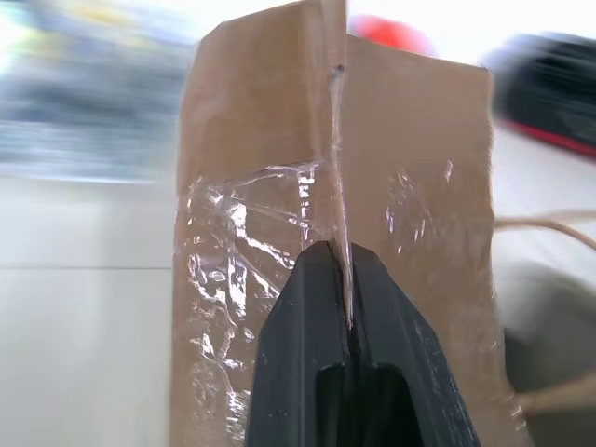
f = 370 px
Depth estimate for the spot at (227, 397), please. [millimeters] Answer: 102
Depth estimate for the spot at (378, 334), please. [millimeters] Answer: 62
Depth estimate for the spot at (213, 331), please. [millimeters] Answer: 109
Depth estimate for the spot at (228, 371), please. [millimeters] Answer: 104
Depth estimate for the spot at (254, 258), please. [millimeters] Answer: 113
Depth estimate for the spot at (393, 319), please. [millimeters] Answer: 65
